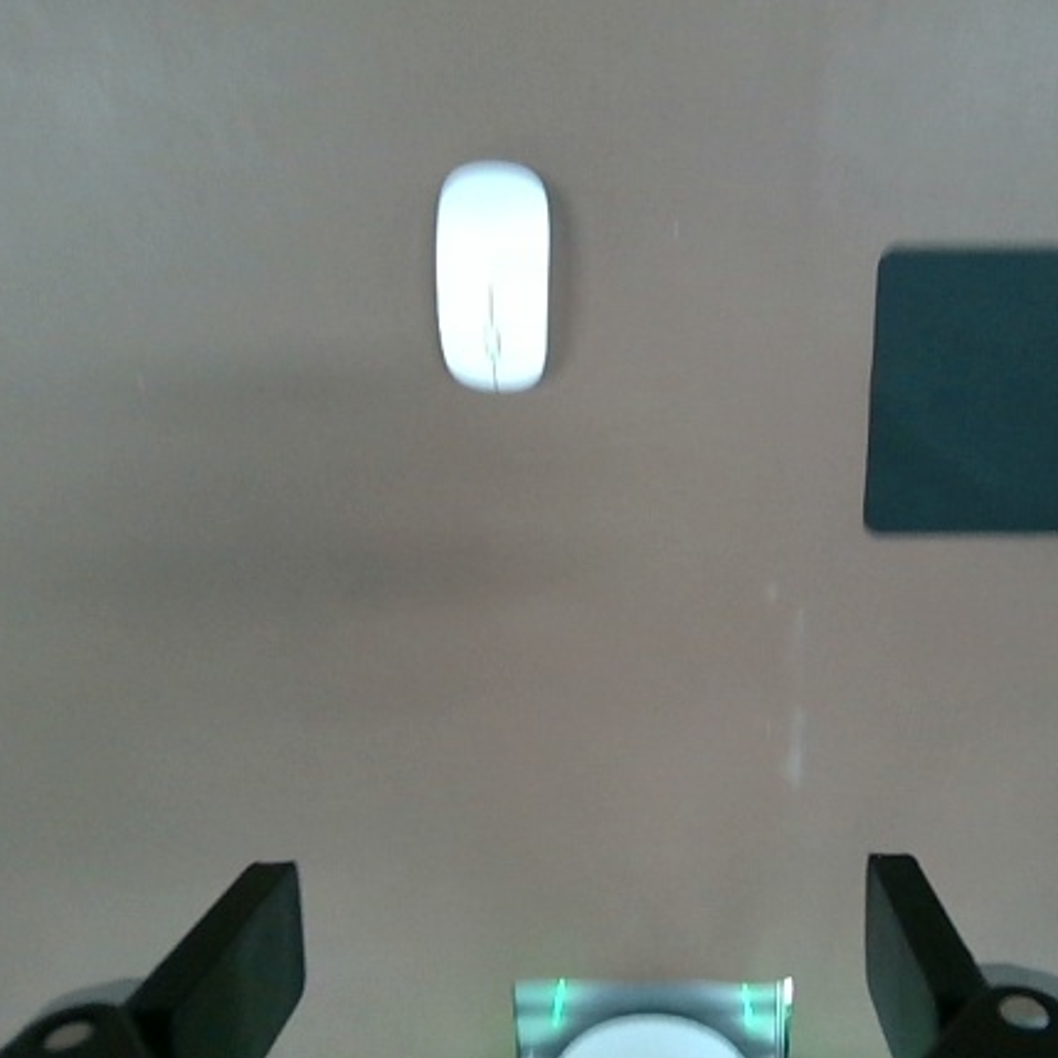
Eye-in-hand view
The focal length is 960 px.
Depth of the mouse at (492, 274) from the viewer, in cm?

49.8 cm

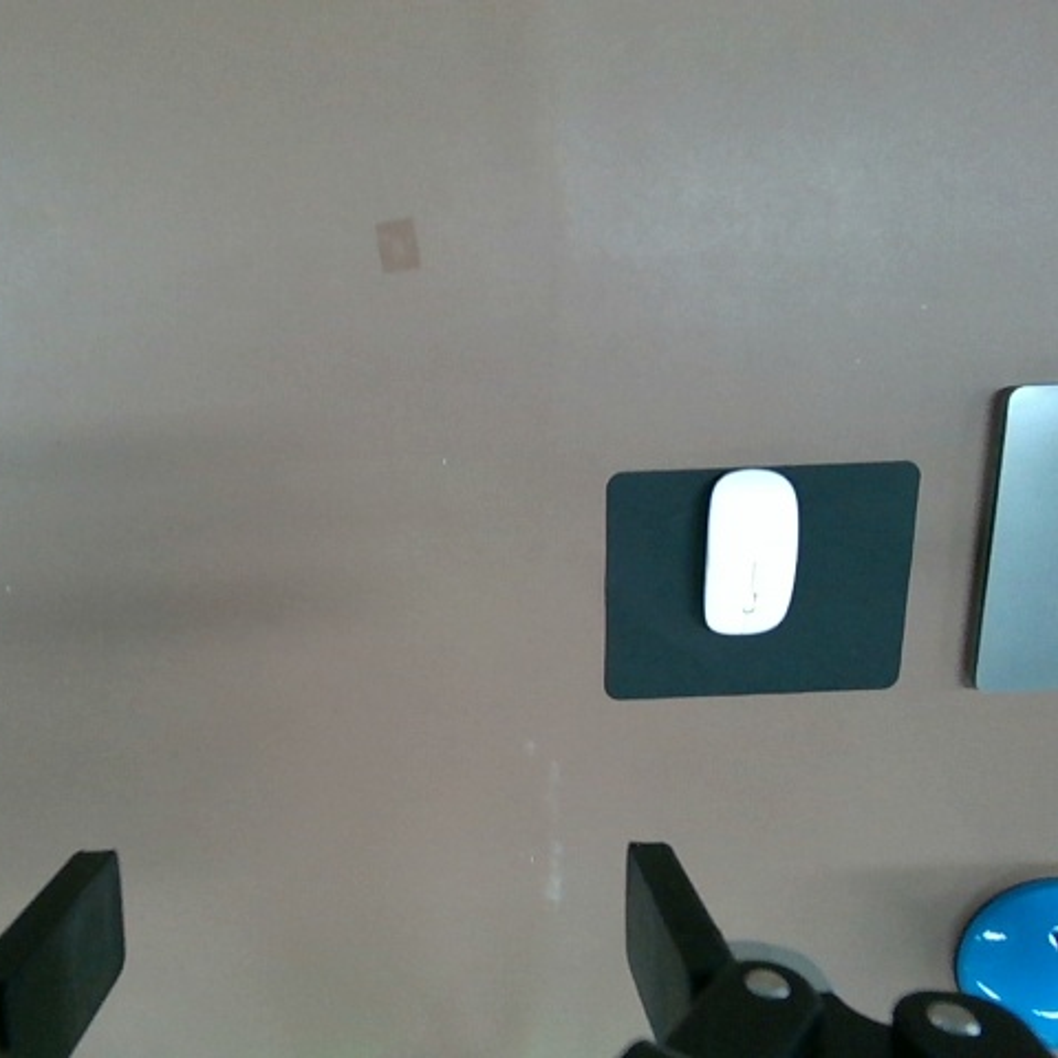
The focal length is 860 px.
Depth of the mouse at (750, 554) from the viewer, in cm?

56.1 cm

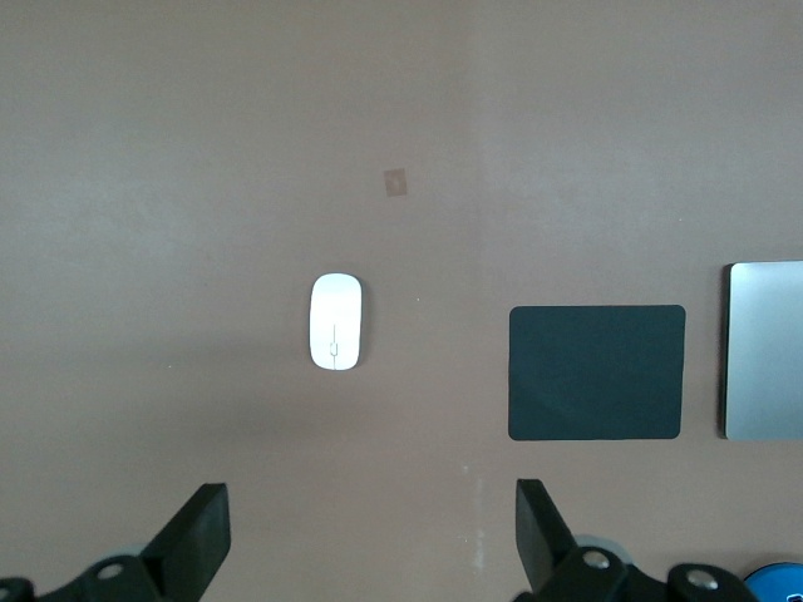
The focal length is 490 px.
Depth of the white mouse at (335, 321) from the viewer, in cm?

56.3 cm

